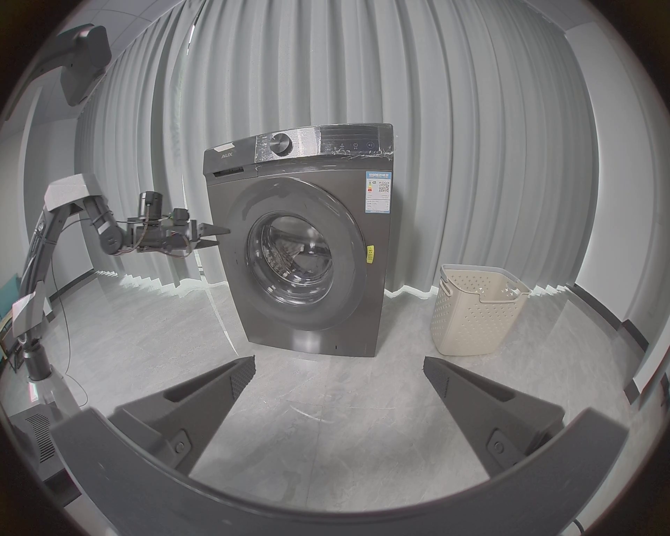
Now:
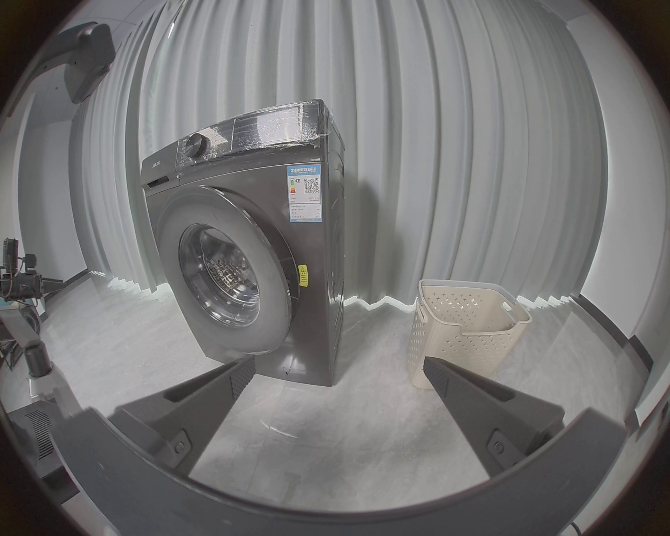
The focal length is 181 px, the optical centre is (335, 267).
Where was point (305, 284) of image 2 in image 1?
[370, 261]
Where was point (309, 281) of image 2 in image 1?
[374, 258]
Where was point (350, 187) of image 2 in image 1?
hidden
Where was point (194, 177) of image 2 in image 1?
[275, 171]
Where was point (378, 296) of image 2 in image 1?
[398, 284]
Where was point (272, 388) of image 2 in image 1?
[321, 364]
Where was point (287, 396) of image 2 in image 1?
[336, 369]
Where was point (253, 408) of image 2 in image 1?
[306, 382]
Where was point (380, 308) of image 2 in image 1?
[400, 295]
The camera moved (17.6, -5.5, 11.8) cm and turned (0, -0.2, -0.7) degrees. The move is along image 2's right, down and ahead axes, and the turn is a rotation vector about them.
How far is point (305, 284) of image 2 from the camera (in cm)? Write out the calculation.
Match in image 1: (370, 261)
Lens distortion: small
Without the rotation = (370, 261) rotated by (0, 0.2, 0.7) degrees = (371, 261)
Parallax in x = 371 − 305 = 66 px
Pixels from centre = 371 − 335 = 36 px
Depth = (focal length × move right − pixels from centre × move ahead) / parallax = (181 × 17.6 − 36 × 11.8) / 66 = (3185.6 − 424.8) / 66 = 2760.8 / 66 = 41.8 cm
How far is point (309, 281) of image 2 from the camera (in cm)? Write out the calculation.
Match in image 1: (374, 258)
Lens distortion: small
Without the rotation = (374, 258) rotated by (0, 0.2, 0.7) degrees = (375, 258)
Parallax in x = 375 − 309 = 66 px
Pixels from centre = 375 − 335 = 40 px
Depth = (focal length × move right − pixels from centre × move ahead) / parallax = (181 × 17.6 − 40 × 11.8) / 66 = (3185.6 − 472) / 66 = 2713.6 / 66 = 41.1 cm
